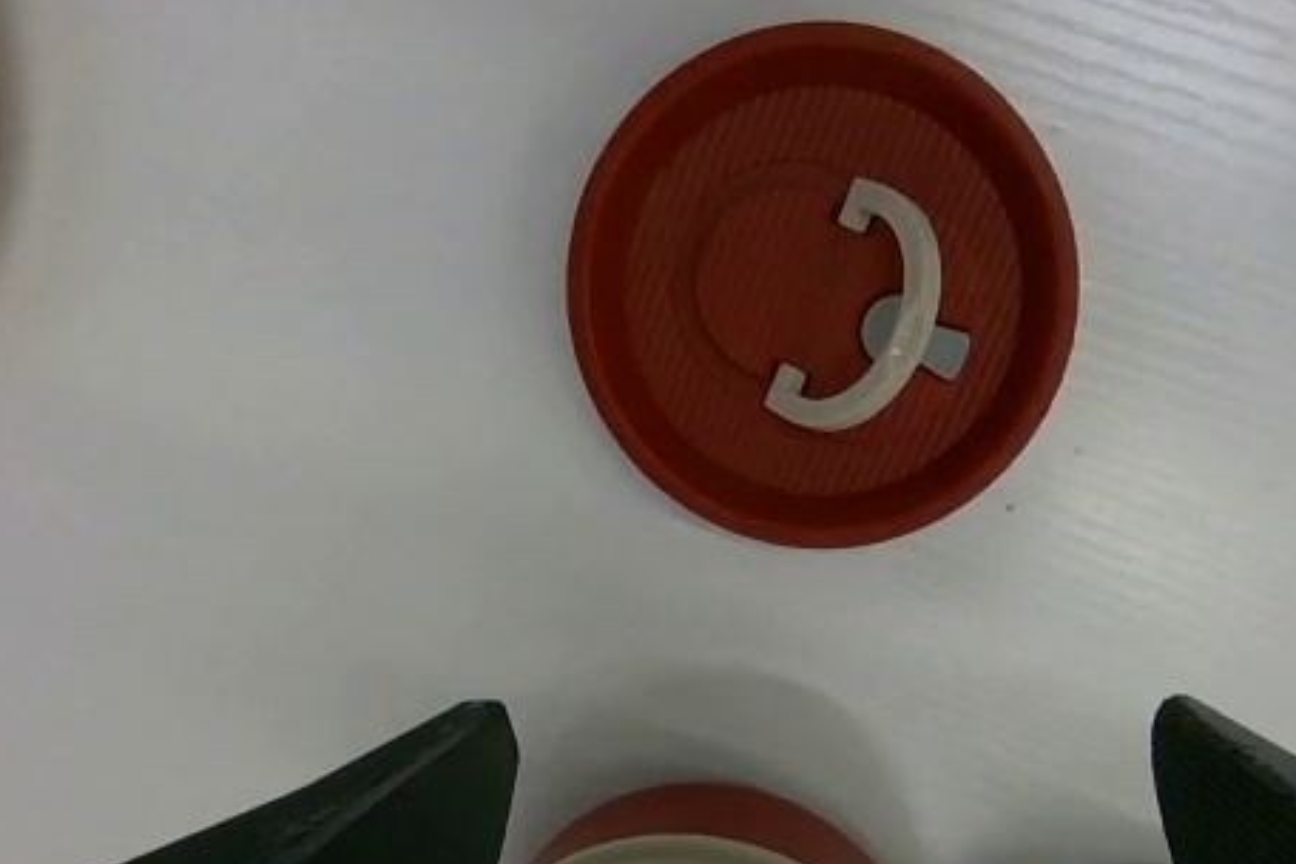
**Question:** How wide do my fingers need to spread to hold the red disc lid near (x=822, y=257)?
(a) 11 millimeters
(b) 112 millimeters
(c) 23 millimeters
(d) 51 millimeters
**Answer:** (b) 112 millimeters

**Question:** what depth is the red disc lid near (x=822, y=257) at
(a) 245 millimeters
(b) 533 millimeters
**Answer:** (a) 245 millimeters

